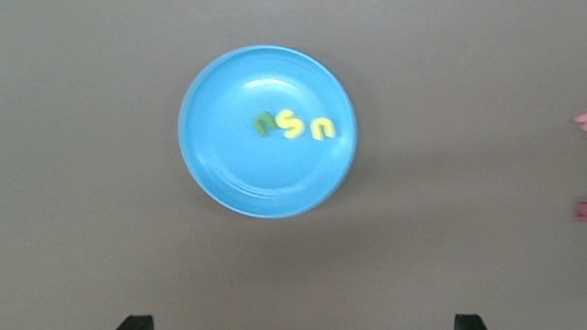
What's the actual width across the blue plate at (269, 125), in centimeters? 20.0
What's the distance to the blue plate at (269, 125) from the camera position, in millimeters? 589
